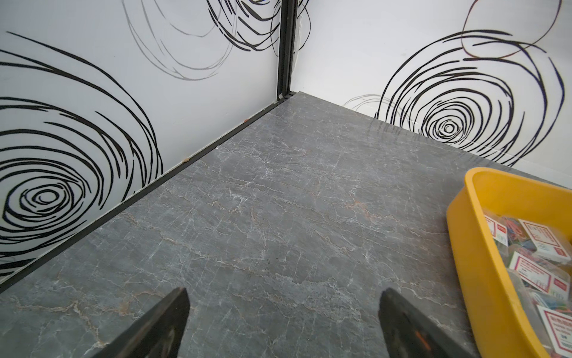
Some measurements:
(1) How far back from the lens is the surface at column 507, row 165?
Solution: 44.6 centimeters
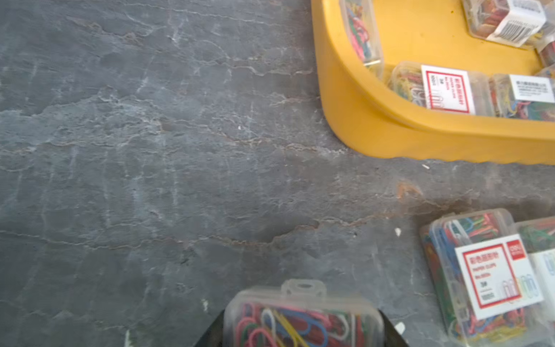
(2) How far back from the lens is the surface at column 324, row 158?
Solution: 16.4 centimeters
